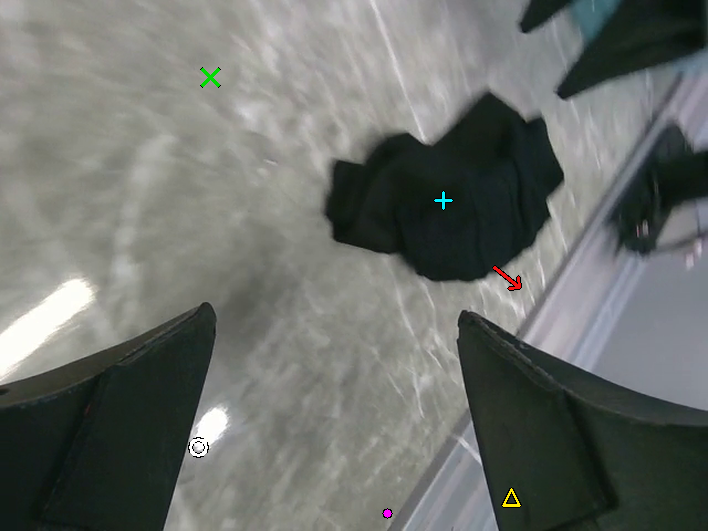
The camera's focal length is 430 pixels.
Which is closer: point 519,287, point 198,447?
Point 198,447, by the look of it.
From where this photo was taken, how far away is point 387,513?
12.7 in or so.
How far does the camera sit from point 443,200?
Looks like 12.4 in.
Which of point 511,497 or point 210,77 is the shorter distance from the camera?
Looks like point 511,497.
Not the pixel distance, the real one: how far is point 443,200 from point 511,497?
approx 9.5 in
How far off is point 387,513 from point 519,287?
9.0 in or so.
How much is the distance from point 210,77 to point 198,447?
That's roughly 9.7 in.
